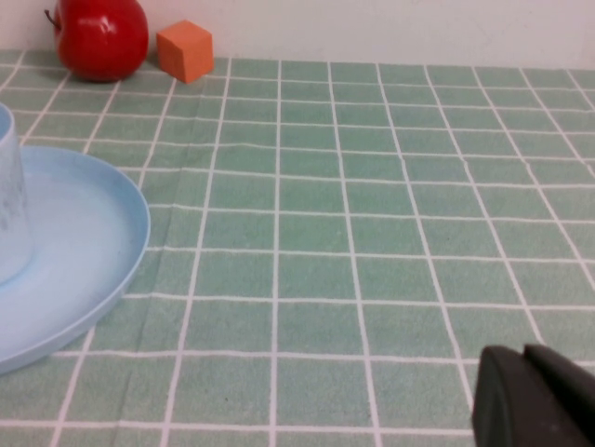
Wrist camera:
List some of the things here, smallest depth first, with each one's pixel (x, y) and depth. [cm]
light blue plate: [90, 223]; 36.7 cm
red apple: [97, 40]; 48.6 cm
orange cube: [184, 48]; 51.8 cm

